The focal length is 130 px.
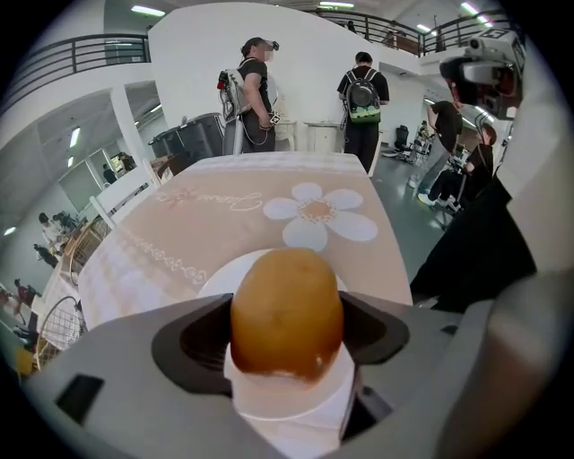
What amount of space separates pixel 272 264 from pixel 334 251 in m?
0.095

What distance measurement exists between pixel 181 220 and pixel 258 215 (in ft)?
0.518

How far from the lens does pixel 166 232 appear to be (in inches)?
7.97

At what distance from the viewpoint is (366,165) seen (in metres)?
1.523

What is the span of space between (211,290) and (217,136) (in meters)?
2.367

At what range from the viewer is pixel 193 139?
4.988ft

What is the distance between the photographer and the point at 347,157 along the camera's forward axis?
1.305 ft

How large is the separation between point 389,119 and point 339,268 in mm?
4245

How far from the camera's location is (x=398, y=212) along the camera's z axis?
133.0 centimetres

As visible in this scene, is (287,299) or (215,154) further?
(215,154)

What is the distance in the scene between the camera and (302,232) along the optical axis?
183 mm

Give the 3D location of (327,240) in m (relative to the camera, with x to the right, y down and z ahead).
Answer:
(0.053, 0.015, 0.170)

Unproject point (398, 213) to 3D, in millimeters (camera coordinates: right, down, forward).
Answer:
(1311, -176, 1319)

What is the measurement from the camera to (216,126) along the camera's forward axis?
1.602 m

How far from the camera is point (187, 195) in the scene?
0.296m

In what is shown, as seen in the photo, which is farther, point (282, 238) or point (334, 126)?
point (334, 126)

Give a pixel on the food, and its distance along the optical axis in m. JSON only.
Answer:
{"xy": [288, 314], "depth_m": 0.065}

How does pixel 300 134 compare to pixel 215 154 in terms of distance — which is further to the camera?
pixel 300 134
